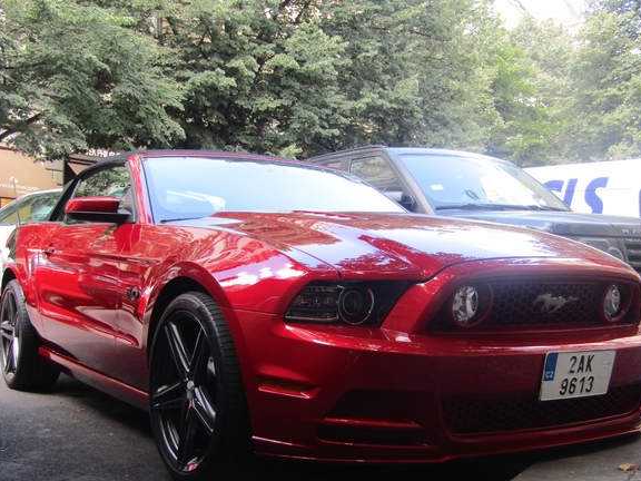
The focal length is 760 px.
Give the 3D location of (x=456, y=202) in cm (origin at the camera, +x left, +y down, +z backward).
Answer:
(-114, -32, -636)

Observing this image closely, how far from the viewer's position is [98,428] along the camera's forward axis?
4.15 metres

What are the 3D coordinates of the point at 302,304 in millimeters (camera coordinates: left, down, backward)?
(63, 221, -2627)

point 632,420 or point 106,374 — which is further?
point 106,374

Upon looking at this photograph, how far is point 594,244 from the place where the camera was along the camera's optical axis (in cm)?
535

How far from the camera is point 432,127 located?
22.2m

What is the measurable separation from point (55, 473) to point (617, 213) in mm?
9313

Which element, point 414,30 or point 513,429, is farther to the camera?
point 414,30

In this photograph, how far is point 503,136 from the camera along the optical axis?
29550 mm

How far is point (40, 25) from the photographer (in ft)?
48.0

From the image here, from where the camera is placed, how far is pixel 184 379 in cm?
309

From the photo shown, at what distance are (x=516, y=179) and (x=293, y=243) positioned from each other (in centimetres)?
475

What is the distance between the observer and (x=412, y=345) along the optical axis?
2503mm

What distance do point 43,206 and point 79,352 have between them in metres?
4.25

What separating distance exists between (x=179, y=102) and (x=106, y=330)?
13.6 meters

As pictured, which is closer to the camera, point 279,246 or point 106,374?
point 279,246

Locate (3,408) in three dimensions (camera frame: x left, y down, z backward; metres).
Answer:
(1.90, 1.01, -4.59)

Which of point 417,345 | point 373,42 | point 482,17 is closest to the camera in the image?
point 417,345

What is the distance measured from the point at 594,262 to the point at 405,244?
2.56ft

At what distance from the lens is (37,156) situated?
15589 mm

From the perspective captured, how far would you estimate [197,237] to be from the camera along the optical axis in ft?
10.6

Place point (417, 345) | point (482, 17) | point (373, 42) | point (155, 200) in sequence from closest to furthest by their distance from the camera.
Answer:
point (417, 345) → point (155, 200) → point (373, 42) → point (482, 17)

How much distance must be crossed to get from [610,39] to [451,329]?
97.9ft
